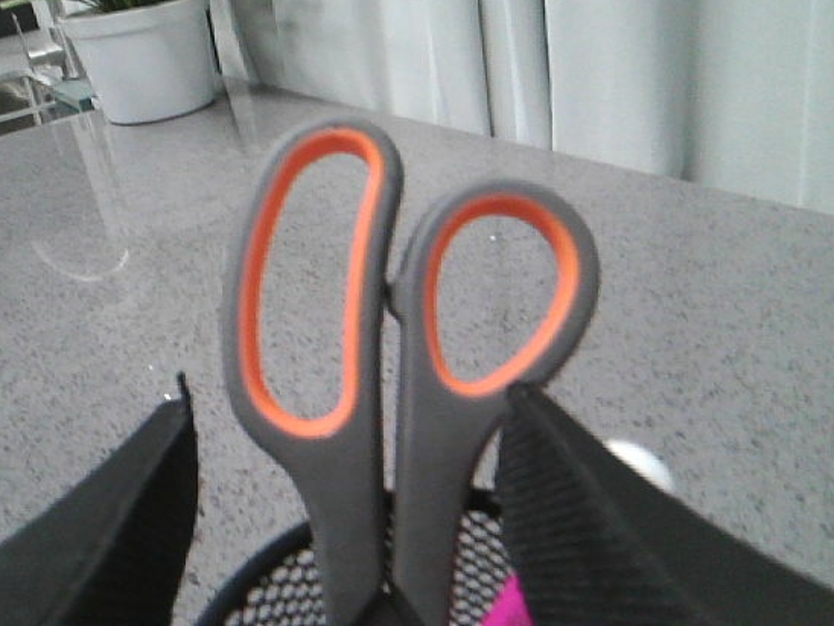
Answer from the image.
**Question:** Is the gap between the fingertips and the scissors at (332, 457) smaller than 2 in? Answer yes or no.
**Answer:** Yes.

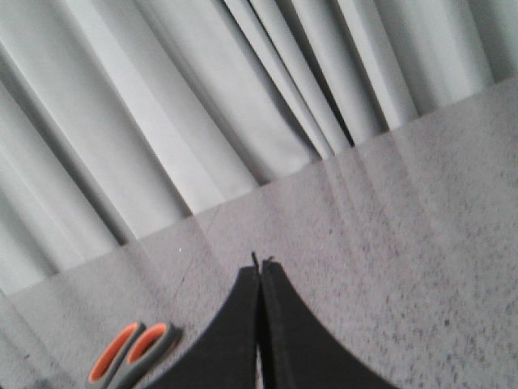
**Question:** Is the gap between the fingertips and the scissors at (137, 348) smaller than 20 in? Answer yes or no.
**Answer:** Yes.

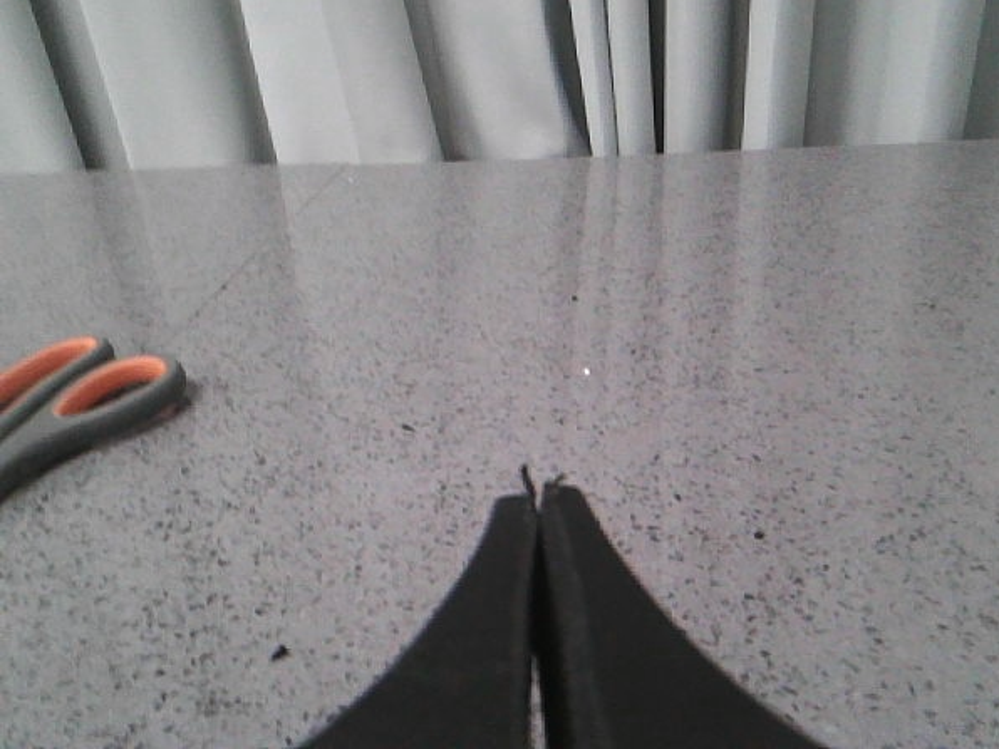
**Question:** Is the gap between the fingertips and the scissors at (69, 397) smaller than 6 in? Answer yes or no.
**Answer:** No.

